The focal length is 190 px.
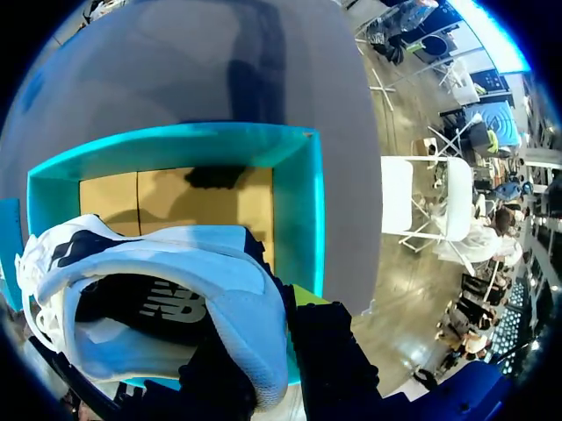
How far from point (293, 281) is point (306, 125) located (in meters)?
0.246

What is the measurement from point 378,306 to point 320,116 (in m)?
1.842

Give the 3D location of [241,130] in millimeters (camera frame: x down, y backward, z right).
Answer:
(-65, -130, -29)

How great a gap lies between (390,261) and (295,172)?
1672 mm

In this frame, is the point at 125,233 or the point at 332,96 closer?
the point at 125,233

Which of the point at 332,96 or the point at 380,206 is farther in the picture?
the point at 380,206

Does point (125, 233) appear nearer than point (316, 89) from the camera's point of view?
Yes

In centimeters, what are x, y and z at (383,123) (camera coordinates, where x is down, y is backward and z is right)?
(-79.1, -128.1, 89.4)

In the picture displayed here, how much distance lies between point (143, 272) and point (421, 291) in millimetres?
2705

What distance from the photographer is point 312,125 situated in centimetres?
29.3

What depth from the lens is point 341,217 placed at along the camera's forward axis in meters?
0.323

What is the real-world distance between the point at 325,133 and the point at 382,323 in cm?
209.8

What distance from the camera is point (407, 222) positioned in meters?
0.862

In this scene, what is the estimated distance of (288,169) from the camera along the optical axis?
0.206 m

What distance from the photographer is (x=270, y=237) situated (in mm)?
285

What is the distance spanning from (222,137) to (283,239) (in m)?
0.151

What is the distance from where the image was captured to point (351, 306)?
0.355m

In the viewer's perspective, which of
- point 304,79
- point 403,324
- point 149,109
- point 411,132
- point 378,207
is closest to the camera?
point 149,109

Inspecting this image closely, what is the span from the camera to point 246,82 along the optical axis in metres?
0.254

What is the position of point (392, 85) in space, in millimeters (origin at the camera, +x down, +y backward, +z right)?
(-1284, -1246, 1124)

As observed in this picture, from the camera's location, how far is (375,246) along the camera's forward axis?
0.357m

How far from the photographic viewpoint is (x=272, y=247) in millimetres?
289

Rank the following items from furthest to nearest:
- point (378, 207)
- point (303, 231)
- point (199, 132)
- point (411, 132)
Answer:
point (411, 132), point (378, 207), point (303, 231), point (199, 132)
